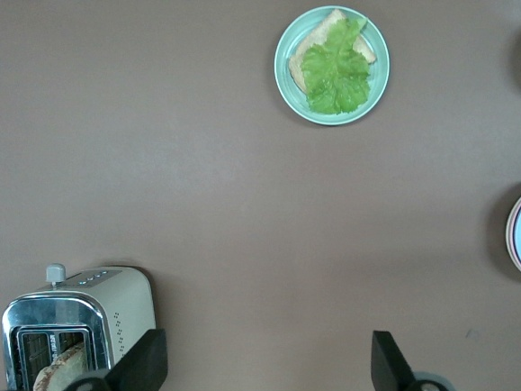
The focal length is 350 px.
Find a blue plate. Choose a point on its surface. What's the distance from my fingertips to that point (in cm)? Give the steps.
Where the fingertips would meet: at (268, 352), depth ≈ 16.4 cm
Blue plate: at (307, 22), depth ≈ 59.5 cm
Ahead = object depth − fingertip depth = 59.5 − 16.4 = 43.1 cm
Right of the fingertips ≈ 3.9 cm
Down from the fingertips ≈ -40.2 cm
Total distance = √(ahead² + right² + down²) = √(43.1² + 3.9² + (-40.2)²) = 59.1 cm
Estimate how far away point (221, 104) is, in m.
0.625
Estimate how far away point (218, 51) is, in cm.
61.5
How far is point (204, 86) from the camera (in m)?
0.621
